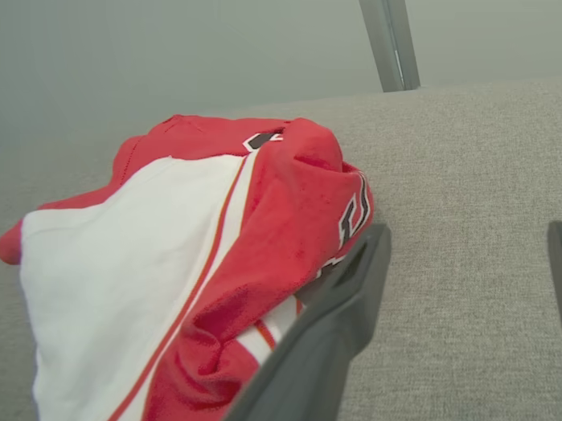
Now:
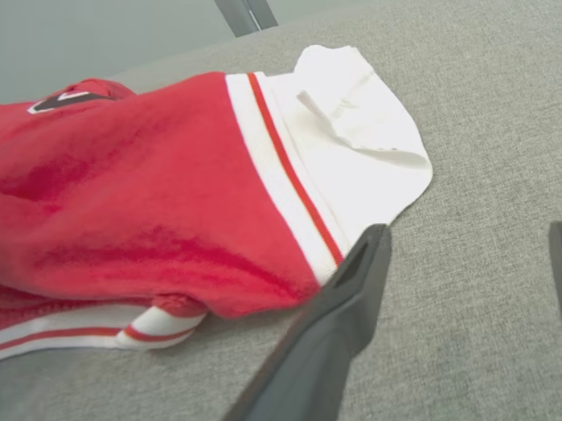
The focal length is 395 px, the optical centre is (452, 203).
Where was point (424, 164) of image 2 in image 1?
out of view
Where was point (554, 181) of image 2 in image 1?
out of view
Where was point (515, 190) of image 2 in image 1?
out of view
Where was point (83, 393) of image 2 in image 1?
out of view
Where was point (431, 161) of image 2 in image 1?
out of view
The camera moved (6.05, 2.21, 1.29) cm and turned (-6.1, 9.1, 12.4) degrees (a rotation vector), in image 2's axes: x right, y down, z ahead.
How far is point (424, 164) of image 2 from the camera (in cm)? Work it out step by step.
Same point in image 1: out of view, so can't triangulate
Depth ≈ 18.0 cm
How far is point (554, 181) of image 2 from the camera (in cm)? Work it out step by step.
Same point in image 1: out of view, so can't triangulate
Depth ≈ 17.2 cm
